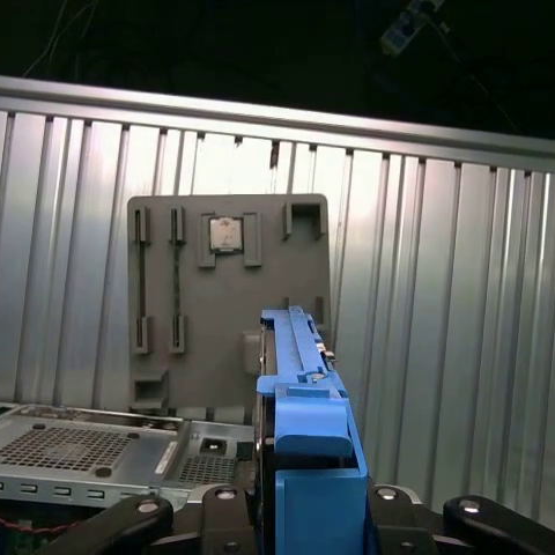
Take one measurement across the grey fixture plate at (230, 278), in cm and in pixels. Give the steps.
Physical size ≈ 23.3 cm
Opposite edges: (221, 419), (231, 195)
Size in the image = √((231 - 221)² + (419 - 195)²) = 224 px
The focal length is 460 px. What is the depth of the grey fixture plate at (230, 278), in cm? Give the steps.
Depth = focal length × physical size / size in the image = 460 × 23.3 / 224 = 47.8 cm
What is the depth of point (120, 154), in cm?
48.0
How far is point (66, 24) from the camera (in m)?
1.319
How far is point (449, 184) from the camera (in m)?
0.496
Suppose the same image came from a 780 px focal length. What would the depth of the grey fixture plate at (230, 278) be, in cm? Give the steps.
Depth = focal length × physical size / size in the image = 780 × 23.3 / 224 = 81.1 cm
